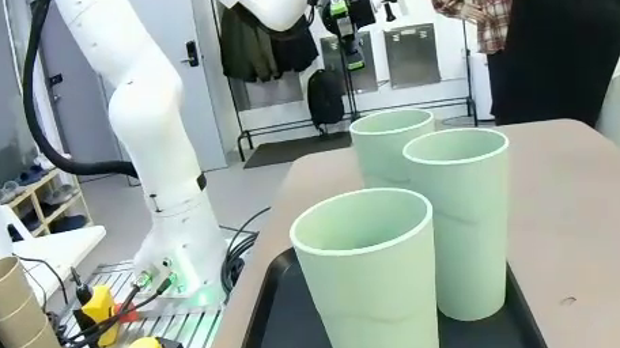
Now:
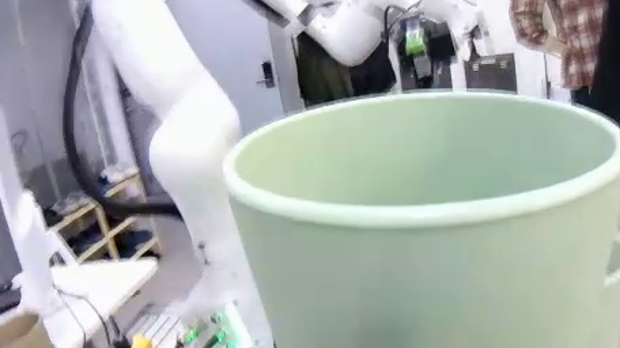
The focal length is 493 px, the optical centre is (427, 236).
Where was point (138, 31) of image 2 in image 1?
[95, 5]
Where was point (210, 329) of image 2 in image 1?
[162, 273]
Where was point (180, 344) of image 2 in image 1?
[136, 288]
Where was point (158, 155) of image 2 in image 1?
[117, 114]
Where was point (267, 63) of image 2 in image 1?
[191, 42]
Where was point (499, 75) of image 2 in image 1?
[419, 45]
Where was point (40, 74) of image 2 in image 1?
out of view
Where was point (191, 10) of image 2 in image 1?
out of view
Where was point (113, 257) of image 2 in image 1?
hidden
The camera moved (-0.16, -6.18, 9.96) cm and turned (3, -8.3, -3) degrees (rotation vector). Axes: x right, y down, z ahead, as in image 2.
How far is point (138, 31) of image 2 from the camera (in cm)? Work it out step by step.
Match in image 1: (95, 5)
Lens distortion: too large to triangulate
Depth by eye ≈ 55.0 cm
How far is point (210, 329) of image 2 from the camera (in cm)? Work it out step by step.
Match in image 1: (162, 273)
Lens distortion: too large to triangulate
Depth by eye ≈ 72.4 cm
